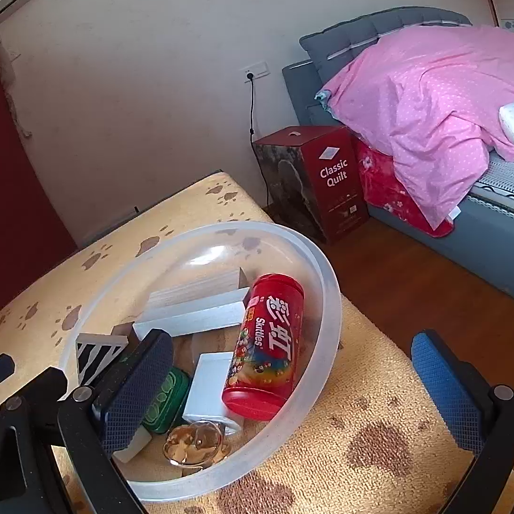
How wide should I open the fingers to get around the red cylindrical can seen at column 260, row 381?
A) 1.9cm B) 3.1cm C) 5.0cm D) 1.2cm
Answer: B) 3.1cm
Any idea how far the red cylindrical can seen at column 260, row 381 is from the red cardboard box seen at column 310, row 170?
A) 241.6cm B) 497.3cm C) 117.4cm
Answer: C) 117.4cm
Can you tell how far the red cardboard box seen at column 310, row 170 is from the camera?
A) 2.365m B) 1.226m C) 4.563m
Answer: B) 1.226m
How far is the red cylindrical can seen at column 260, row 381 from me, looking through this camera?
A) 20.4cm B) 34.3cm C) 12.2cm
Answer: C) 12.2cm
